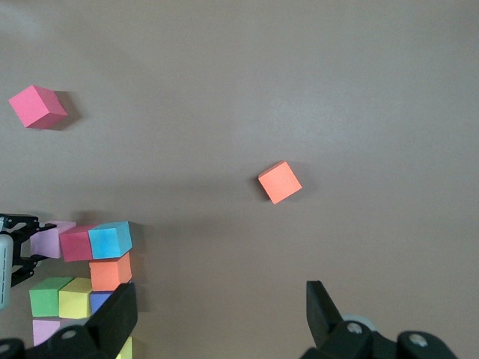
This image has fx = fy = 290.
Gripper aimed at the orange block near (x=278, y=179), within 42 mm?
no
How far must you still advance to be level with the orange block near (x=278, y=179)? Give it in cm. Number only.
39.0
